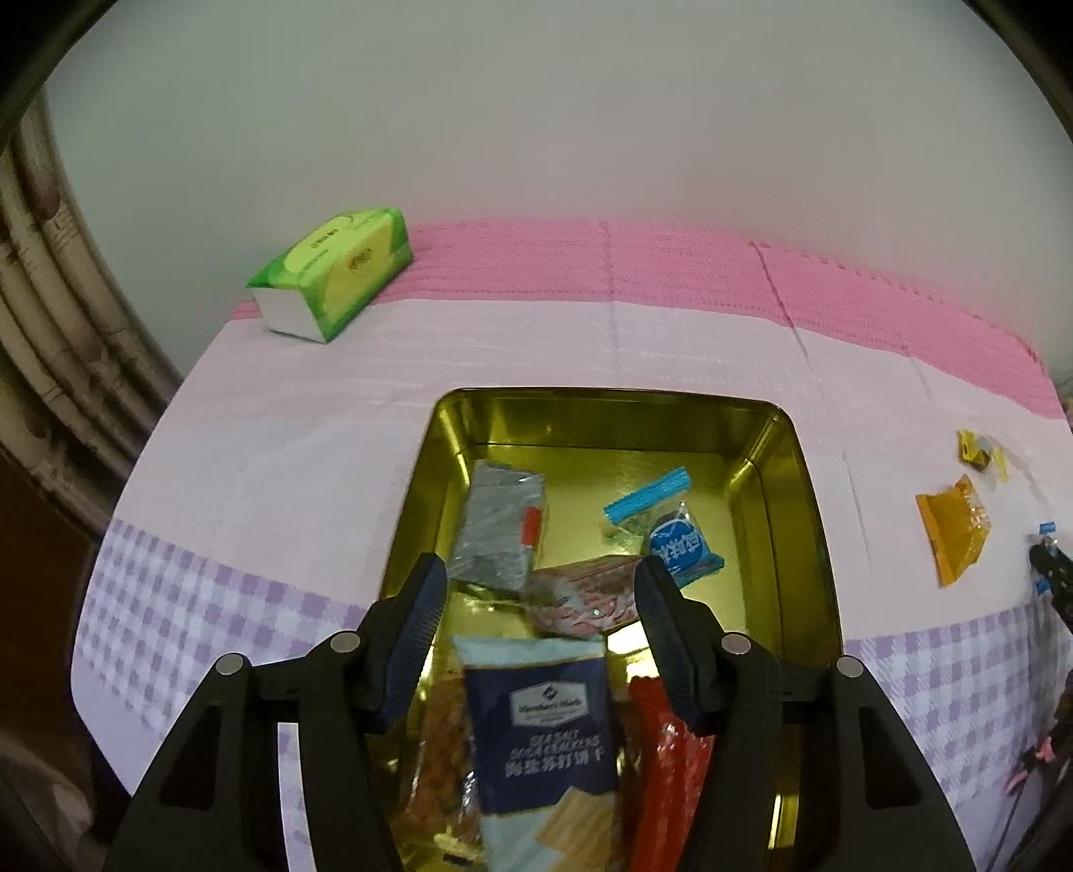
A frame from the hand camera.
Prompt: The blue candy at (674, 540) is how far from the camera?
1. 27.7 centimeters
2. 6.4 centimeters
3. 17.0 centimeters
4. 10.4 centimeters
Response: 3.

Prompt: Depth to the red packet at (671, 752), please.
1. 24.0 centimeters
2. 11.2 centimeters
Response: 2.

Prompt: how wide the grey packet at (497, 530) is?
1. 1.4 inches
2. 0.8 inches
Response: 1.

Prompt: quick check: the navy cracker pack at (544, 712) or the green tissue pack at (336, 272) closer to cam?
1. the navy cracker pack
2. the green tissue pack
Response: 1.

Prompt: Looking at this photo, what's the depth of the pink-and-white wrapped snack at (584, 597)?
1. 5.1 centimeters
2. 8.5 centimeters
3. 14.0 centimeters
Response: 3.

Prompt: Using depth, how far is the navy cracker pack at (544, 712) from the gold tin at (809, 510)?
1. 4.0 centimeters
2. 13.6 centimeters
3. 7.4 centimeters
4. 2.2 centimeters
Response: 2.

